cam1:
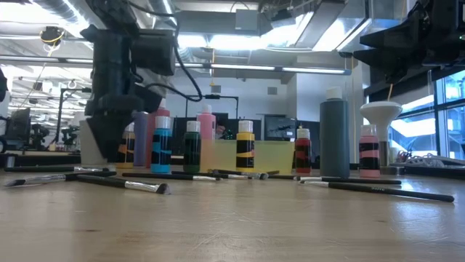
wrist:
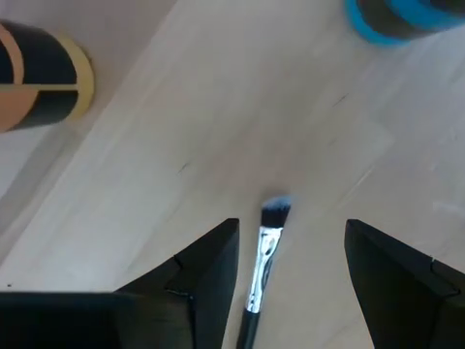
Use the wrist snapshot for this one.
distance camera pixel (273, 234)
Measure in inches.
5.1

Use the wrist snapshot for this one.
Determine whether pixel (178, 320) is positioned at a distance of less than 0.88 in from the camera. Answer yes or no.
no

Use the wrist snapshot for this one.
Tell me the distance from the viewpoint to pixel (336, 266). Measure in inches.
5.2

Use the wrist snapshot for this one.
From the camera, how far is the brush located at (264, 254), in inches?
5.2

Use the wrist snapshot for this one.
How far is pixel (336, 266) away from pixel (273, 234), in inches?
1.3

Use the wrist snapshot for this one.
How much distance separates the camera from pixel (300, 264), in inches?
5.3

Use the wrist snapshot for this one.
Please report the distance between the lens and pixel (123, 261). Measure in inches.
5.8

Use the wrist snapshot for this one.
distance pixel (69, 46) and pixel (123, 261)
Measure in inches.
3.5

